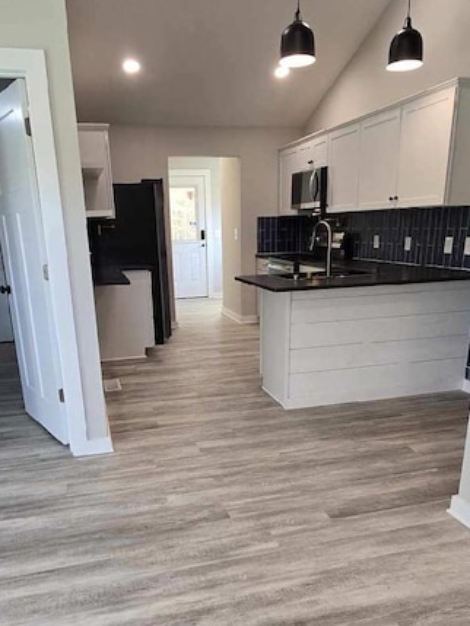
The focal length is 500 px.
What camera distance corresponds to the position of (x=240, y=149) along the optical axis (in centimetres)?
675

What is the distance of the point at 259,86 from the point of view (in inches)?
239

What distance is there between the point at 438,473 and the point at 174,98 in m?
5.03

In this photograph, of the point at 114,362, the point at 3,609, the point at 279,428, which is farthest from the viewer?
the point at 114,362

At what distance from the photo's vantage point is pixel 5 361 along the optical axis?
207 inches

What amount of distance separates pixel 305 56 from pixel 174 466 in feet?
8.88

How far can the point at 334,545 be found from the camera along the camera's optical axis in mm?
2050

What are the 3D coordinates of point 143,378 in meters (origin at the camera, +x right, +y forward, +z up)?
(-0.87, 4.59, -0.65)

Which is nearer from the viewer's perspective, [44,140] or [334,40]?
[44,140]

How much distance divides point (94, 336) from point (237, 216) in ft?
14.2

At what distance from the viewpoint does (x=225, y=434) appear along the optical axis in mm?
3270

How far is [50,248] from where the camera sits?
2764 millimetres

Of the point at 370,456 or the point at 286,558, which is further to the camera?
the point at 370,456

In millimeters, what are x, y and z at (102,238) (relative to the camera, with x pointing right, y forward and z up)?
(-1508, 5766, 776)

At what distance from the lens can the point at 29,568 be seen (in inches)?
74.8

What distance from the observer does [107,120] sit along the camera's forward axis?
628cm

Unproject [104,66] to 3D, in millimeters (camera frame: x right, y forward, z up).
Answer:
(-1348, 5475, 2419)

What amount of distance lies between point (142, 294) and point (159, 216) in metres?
1.15

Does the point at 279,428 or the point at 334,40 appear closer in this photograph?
the point at 279,428

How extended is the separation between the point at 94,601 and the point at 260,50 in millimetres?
5390

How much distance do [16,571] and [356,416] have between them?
2.47m

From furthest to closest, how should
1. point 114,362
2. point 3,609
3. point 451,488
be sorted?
point 114,362 > point 451,488 > point 3,609

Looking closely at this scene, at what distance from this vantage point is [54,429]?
126 inches
